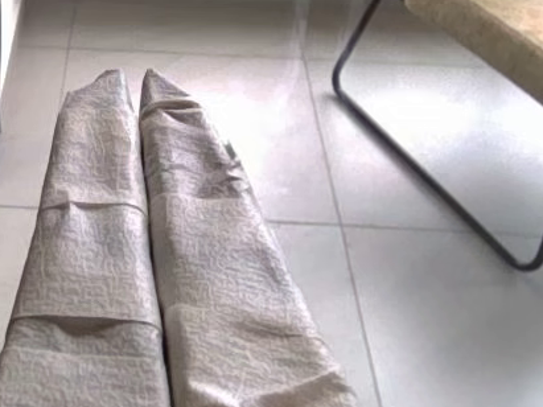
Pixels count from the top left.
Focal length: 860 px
How far away does the point at (440, 8) sit from the point where this was shot? (in m) A rough figure will do. Answer in JSON. -> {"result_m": 1.7}
What is the depth value of the point at (299, 118)? (in m) A rough figure will do. Answer in JSON. -> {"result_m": 2.0}
Could you estimate how far the point at (498, 319) is from the camera? (in m) A rough figure will do. Answer in JSON. -> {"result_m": 1.7}
checking depth order, the point at (539, 323) or the point at (184, 29) nearer the camera? Answer in JSON. -> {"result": "point at (539, 323)"}
